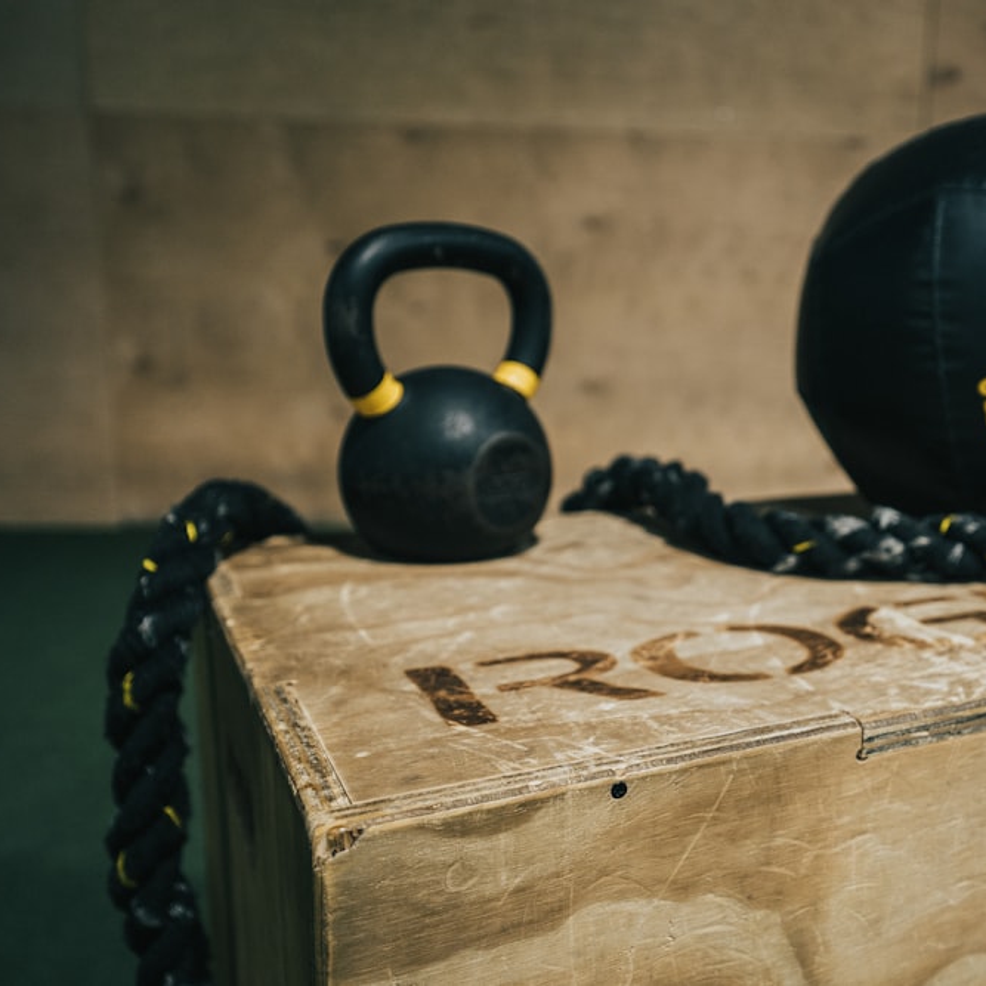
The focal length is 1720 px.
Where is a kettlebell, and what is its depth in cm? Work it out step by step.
Location: (441, 417)
Opposite edges: (423, 222), (453, 559)
Size in pixels = sqrt((453 - 423)^2 + (559 - 222)^2) = 338 px
True size ≈ 23.8 cm
Depth = focal length * true size / size in pixels = 1720 * 23.8 / 338 = 121.1 cm
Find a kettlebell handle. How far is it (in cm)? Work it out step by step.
Location: (414, 255)
Opposite edges: (323, 320), (547, 287)
Size in pixels = sqrt((547 - 323)^2 + (320 - 287)^2) = 226 px
True size ≈ 16.1 cm
Depth = focal length * true size / size in pixels = 1720 * 16.1 / 226 = 122.5 cm
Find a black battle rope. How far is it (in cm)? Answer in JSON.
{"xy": [924, 534], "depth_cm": 120.9}
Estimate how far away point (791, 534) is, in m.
1.229
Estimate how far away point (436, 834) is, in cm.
85.7
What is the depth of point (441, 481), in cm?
119.0
